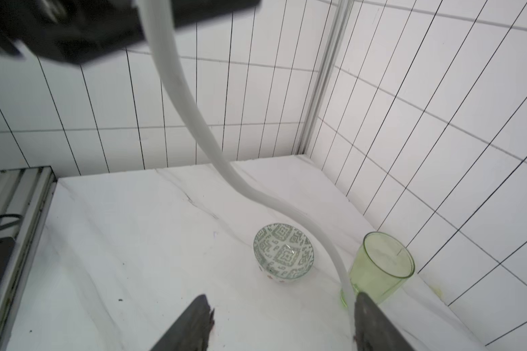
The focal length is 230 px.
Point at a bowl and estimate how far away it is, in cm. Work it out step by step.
Location: (283, 250)
Opposite edges: (257, 261), (310, 241)
Span in the image = sqrt((310 - 257)^2 + (261 - 241)^2) = 57 px
Real span: about 11.3 cm
Distance = focal length * real span / span in the image = 230 * 11.3 / 57 = 45.6 cm
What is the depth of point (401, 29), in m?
0.526
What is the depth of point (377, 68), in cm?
58.8
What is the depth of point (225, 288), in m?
0.406
